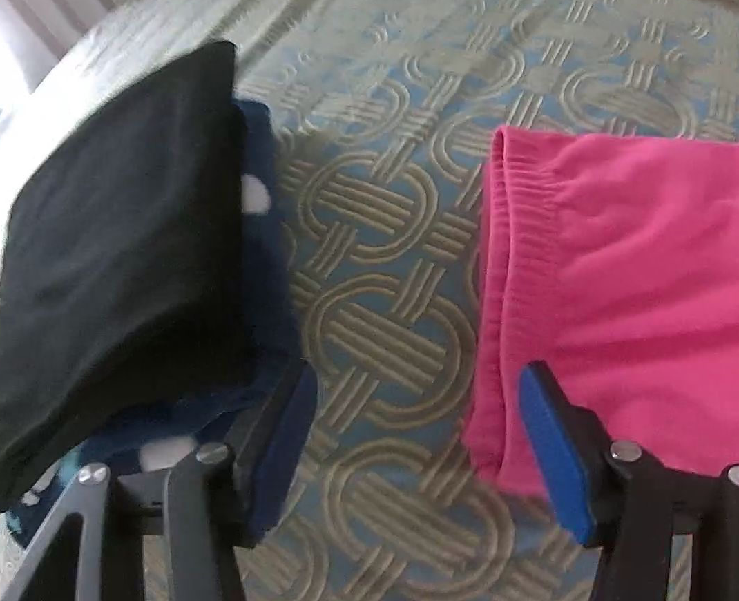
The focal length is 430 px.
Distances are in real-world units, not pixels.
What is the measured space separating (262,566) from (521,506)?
0.138 meters

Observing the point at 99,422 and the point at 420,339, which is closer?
the point at 99,422

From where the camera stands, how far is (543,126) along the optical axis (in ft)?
0.768

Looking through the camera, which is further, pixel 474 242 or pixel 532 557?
pixel 474 242

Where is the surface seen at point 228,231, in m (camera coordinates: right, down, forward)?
(-0.062, -0.029, 0.177)

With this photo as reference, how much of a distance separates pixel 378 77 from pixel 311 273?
17.7 cm

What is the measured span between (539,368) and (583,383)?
53 millimetres

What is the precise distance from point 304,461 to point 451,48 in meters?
0.314

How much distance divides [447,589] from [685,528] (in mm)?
134

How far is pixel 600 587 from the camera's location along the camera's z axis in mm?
47

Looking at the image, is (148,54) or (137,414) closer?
(137,414)

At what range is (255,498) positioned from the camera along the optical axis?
7.4 centimetres

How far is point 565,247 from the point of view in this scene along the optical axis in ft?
0.530

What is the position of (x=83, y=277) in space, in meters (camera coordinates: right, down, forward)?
(-0.152, -0.009, 0.188)

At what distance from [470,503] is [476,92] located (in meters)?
0.258

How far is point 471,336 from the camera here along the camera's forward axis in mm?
197

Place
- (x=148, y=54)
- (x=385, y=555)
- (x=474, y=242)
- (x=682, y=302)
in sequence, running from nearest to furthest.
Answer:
1. (x=682, y=302)
2. (x=385, y=555)
3. (x=474, y=242)
4. (x=148, y=54)

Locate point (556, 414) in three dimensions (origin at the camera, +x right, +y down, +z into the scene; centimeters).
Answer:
(4.2, 2.7, 8.9)

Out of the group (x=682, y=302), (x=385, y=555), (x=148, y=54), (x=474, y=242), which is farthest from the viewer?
(x=148, y=54)

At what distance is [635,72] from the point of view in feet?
0.750

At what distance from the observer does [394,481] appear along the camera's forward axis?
183 mm

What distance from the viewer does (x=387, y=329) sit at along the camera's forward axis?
214 millimetres

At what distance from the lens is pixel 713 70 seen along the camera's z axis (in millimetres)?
205
